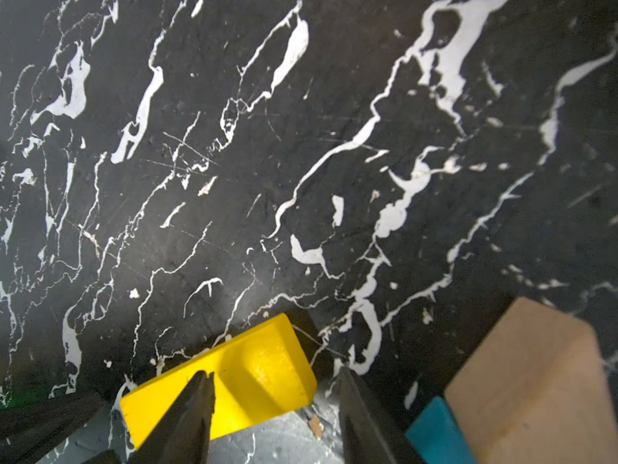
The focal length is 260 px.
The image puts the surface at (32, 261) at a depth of six inches.
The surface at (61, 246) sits five inches from the camera.
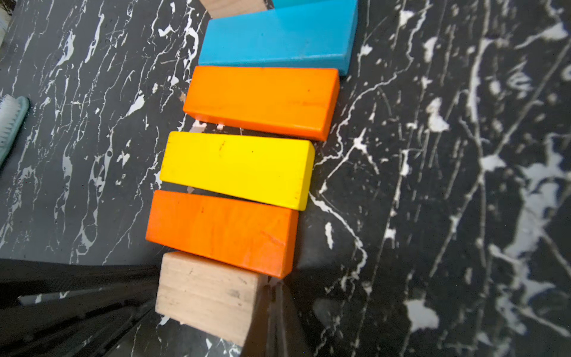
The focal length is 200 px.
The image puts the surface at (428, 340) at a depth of three inches.
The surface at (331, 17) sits four inches from the camera.
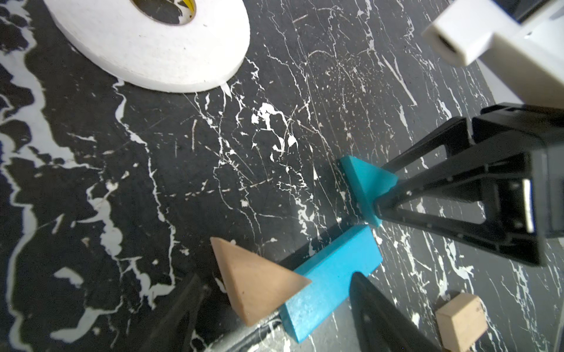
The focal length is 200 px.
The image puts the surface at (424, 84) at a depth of twelve inches.
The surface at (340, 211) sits seven inches from the camera.
